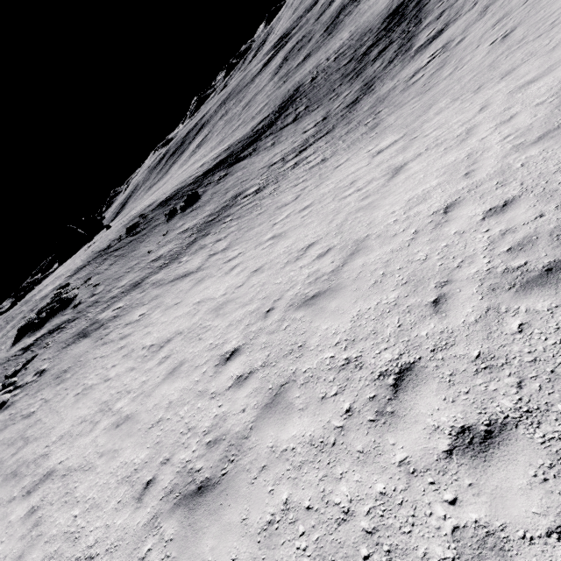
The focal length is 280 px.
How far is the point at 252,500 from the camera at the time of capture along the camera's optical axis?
372cm

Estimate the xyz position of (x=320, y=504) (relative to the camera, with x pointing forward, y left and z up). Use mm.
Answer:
(3191, -454, -2548)

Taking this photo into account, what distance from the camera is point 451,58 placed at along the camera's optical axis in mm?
15297

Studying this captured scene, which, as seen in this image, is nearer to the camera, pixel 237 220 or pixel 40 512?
pixel 40 512

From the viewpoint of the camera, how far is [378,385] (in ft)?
12.8

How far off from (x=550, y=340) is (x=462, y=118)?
9.32 m

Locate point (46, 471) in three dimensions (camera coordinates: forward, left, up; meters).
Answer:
(7.45, 6.23, -5.07)

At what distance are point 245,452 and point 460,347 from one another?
348cm

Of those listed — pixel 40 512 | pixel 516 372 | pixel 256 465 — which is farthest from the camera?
pixel 40 512

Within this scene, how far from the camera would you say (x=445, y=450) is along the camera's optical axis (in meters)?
2.88

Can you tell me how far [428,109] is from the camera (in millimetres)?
12711

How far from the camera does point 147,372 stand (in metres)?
8.73

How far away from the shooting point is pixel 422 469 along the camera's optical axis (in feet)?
9.44

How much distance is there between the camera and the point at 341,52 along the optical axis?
3316 centimetres

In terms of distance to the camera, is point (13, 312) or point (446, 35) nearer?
point (446, 35)

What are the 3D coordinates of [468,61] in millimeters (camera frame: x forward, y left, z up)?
(13469, -9028, 10501)

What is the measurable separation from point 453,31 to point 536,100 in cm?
1596

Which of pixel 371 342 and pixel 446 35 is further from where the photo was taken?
pixel 446 35

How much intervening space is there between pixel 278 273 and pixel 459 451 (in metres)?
6.65

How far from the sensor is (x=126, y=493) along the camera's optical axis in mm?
5164

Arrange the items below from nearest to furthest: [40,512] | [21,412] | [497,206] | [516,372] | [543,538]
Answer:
[543,538], [516,372], [497,206], [40,512], [21,412]

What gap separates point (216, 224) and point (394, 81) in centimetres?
1588

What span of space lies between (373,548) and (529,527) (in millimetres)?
1304
